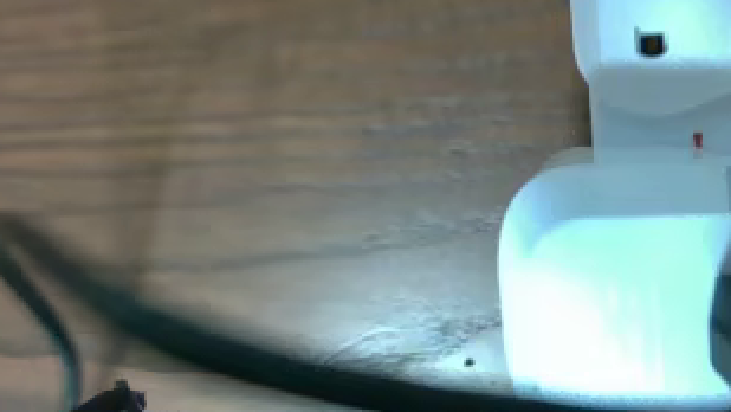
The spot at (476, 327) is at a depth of 19.8 centimetres.
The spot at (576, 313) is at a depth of 12.7 centimetres.
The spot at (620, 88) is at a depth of 14.3 centimetres.
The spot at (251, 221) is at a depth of 21.4 centimetres.
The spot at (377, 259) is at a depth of 20.3 centimetres.
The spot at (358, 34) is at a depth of 19.0 centimetres.
